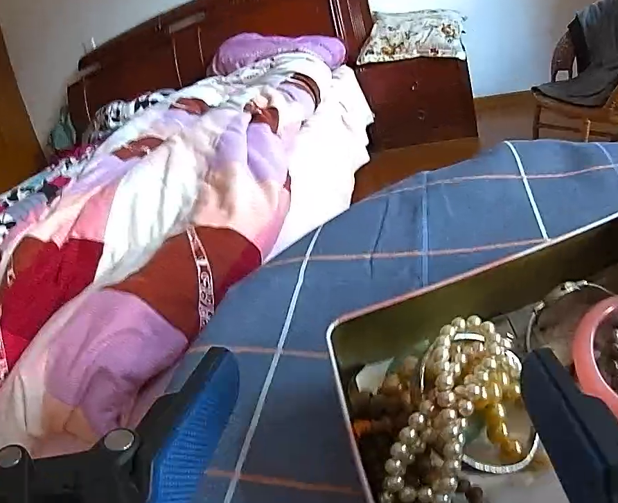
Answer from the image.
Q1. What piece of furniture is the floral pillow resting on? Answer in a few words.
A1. The wooden nightstand

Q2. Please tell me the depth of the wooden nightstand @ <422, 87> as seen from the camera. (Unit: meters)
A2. 1.835 m

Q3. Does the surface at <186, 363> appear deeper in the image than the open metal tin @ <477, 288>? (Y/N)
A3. Y

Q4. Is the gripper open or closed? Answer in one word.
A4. Open

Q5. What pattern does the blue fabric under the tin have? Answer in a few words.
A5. A plaid of white and orange lines

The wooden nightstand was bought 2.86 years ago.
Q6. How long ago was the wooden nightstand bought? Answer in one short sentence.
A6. The wooden nightstand was bought 2.86 years ago.

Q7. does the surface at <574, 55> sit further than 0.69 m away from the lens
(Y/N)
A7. Y

